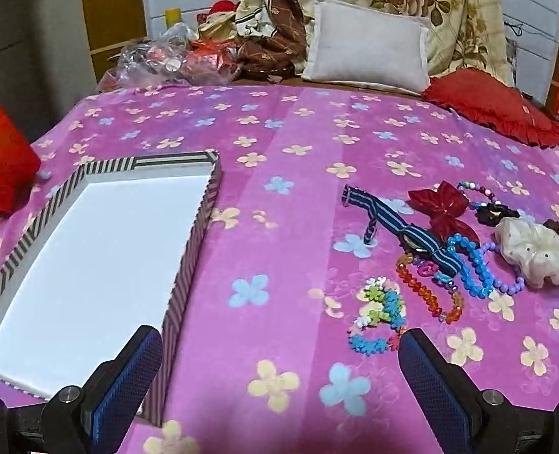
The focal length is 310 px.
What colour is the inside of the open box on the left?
The inside of the box is white.
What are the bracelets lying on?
They are lying on a bed covered with a pinkish-purple flowered sheet.
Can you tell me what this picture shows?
A gripper's two dark fingers reach in over a flower-patterned bed, with an open striped box on the left, a scatter of colourful bracelets and hair accessories on the right, and cushions and bags at the back.
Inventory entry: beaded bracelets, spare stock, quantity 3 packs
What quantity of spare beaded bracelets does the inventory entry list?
The entry lists 3 packs.
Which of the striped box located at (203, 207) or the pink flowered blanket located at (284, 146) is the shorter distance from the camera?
The striped box
